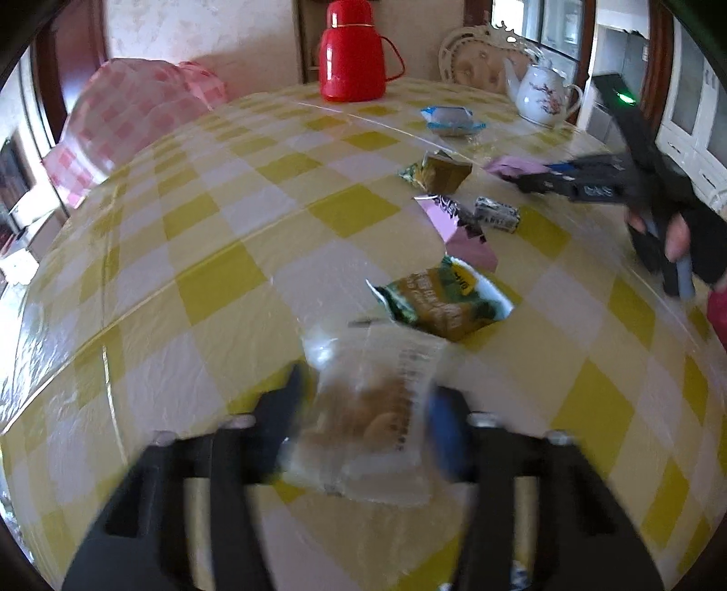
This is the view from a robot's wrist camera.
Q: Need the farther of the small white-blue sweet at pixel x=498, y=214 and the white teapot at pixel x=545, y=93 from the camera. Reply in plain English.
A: Ranking the small white-blue sweet at pixel x=498, y=214 and the white teapot at pixel x=545, y=93 by depth, the farther comes out as the white teapot.
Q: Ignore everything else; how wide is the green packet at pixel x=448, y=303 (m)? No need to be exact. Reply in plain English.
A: From the image, the width of the green packet at pixel x=448, y=303 is estimated at 0.04 meters.
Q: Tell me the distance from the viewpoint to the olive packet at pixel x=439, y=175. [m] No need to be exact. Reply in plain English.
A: The camera sees the olive packet at pixel x=439, y=175 at a depth of 0.20 meters.
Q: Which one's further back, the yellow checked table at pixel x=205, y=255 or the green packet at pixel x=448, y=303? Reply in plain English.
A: Seen from the camera, of the yellow checked table at pixel x=205, y=255 and the green packet at pixel x=448, y=303 the further one is the yellow checked table.
